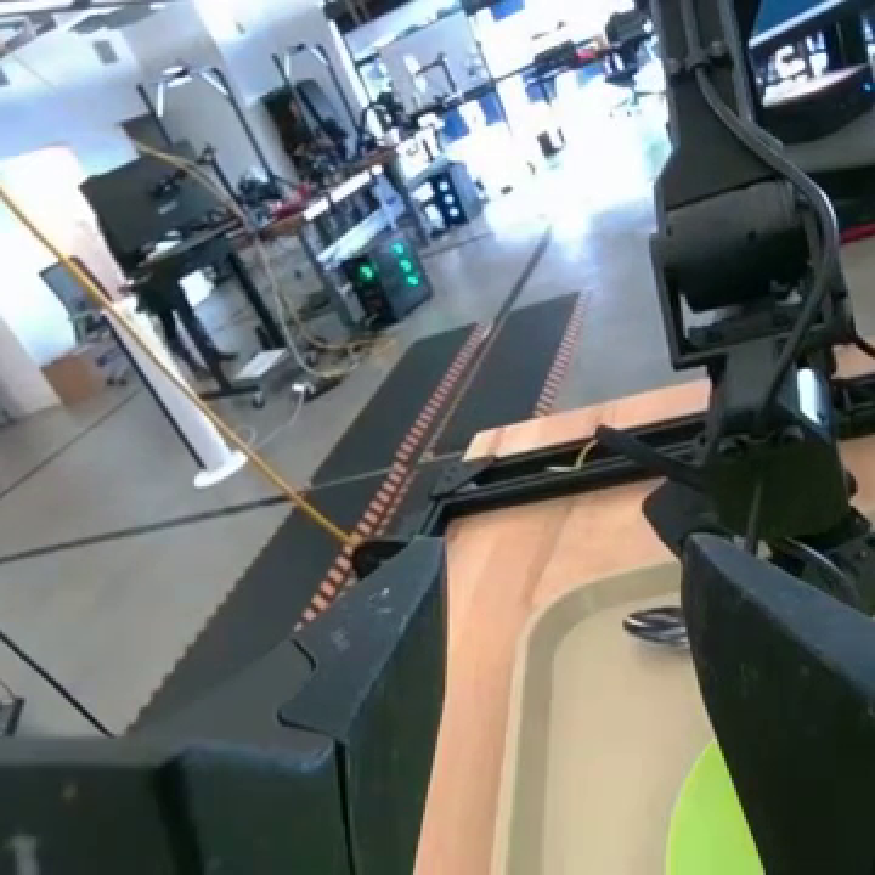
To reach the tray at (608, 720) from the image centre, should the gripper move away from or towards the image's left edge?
away from
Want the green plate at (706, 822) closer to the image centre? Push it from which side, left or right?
right
